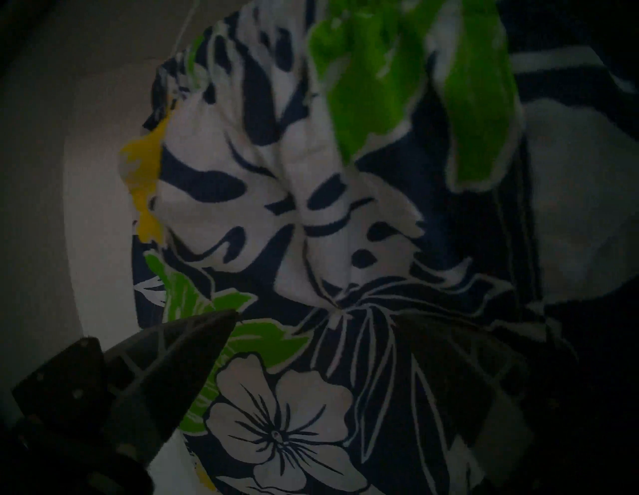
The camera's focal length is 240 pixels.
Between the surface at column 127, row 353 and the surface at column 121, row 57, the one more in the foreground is the surface at column 127, row 353.
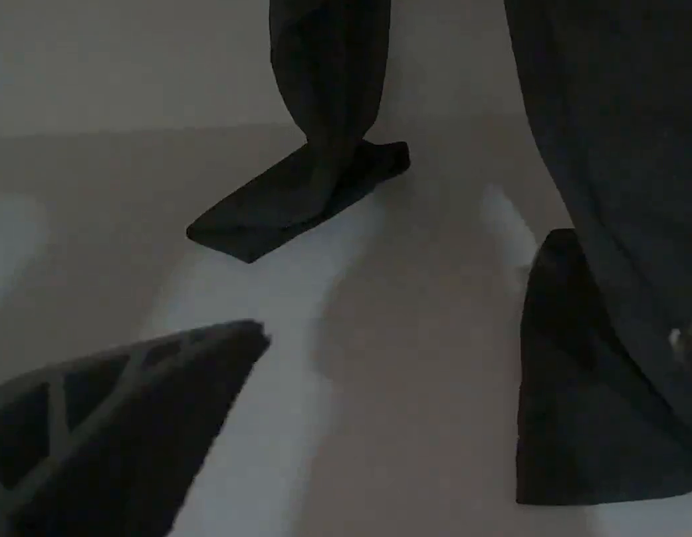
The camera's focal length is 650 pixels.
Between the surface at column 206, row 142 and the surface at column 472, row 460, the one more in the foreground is the surface at column 472, row 460.
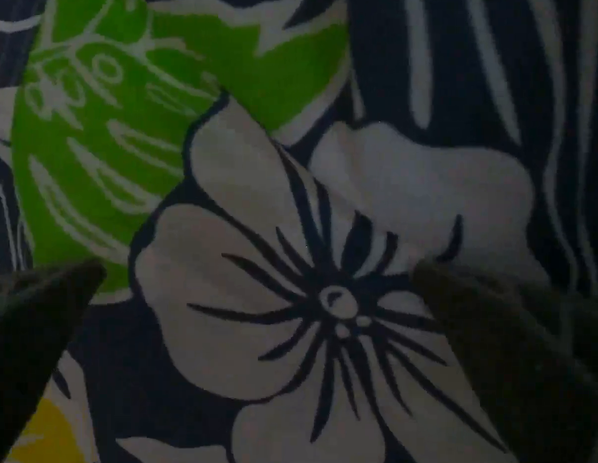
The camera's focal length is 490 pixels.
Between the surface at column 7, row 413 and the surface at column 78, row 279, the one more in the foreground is the surface at column 7, row 413.
